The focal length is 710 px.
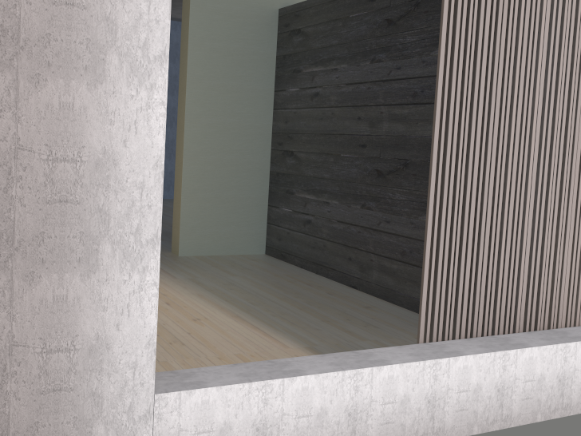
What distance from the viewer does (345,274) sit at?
511 centimetres

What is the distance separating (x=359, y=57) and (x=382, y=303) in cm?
173

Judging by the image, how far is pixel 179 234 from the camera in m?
5.96

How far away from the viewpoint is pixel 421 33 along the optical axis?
4302 mm

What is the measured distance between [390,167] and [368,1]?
1.20m

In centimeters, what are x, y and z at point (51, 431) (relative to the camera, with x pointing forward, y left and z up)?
(193, 63, -56)

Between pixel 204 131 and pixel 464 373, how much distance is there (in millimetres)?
3854

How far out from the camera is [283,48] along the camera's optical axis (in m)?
6.02

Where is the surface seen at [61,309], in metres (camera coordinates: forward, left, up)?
(1.90, 0.60, -0.24)

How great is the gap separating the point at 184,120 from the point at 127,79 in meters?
4.01

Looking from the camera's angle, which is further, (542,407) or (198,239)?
(198,239)

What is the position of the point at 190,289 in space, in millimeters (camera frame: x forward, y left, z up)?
(4705, 654, -467)

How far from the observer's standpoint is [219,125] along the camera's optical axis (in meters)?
5.99

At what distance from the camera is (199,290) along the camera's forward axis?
4697mm

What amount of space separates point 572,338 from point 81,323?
199cm

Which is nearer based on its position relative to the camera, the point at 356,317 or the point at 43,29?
the point at 43,29

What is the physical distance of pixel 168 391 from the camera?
208 cm

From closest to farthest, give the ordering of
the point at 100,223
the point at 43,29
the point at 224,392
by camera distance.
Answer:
1. the point at 43,29
2. the point at 100,223
3. the point at 224,392

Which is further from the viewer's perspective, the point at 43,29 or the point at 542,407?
the point at 542,407

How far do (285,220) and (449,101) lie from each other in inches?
134

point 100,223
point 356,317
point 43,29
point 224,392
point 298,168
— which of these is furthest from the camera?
point 298,168

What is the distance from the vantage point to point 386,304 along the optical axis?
4.55 meters

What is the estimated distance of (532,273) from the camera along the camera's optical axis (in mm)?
2963
